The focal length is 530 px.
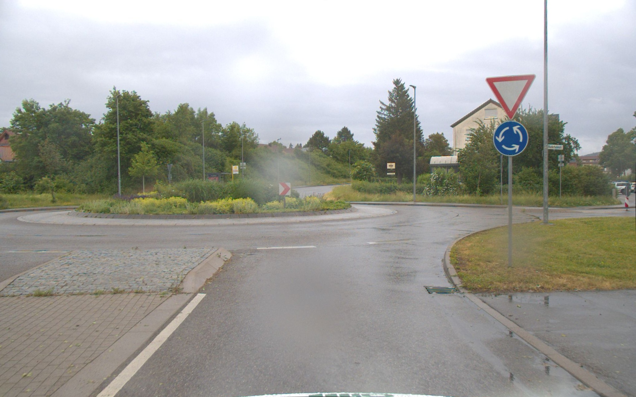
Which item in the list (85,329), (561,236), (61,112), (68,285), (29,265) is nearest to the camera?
(85,329)

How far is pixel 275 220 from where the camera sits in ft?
63.5

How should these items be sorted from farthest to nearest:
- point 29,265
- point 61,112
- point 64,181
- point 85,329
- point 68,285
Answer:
point 61,112 > point 64,181 > point 29,265 > point 68,285 > point 85,329

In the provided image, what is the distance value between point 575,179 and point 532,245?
3220 centimetres

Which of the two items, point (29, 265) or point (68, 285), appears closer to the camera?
point (68, 285)

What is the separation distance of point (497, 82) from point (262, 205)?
1500cm

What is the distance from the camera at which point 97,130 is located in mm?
56848

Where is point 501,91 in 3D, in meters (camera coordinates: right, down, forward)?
(3.13, -1.75, 9.41)

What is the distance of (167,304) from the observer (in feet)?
22.9

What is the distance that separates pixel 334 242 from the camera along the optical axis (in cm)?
1362

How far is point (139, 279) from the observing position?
8.23 meters

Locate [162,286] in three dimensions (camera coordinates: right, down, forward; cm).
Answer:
(-241, 130, 802)

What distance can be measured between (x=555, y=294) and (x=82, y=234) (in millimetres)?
13263

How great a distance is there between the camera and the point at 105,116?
2272 inches

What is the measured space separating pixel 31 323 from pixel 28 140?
67.8 meters

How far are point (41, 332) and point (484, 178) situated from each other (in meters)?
39.4

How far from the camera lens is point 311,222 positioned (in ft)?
62.9

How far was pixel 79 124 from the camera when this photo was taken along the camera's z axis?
213ft

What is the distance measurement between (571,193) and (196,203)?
29554 millimetres

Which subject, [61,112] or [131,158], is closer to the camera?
[131,158]

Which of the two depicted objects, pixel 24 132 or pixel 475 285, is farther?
pixel 24 132

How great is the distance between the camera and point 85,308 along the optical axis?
6741 millimetres

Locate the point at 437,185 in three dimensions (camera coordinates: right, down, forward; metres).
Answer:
(8.90, -0.73, 41.67)
